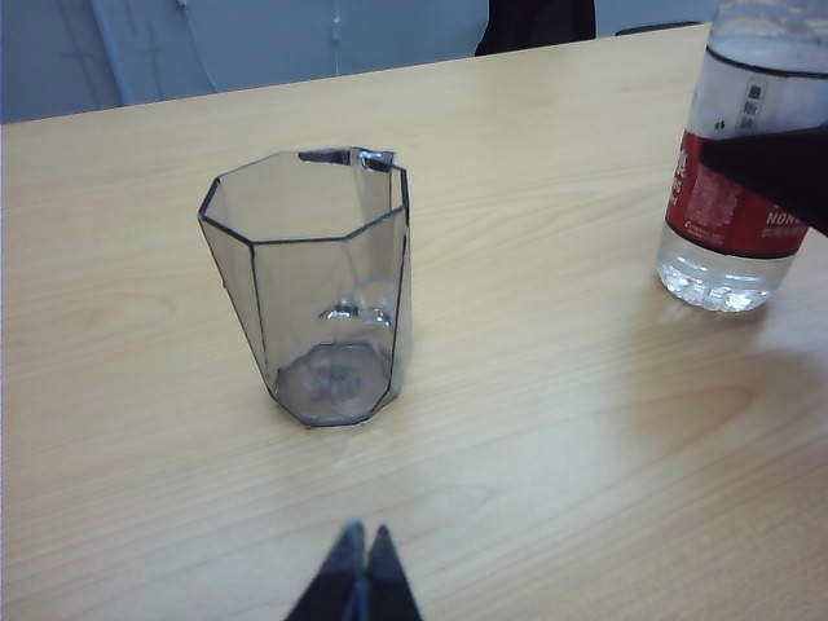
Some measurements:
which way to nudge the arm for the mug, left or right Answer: Left.
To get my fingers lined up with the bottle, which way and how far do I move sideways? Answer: Right by 15.9 cm.
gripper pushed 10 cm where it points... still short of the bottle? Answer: Yes.
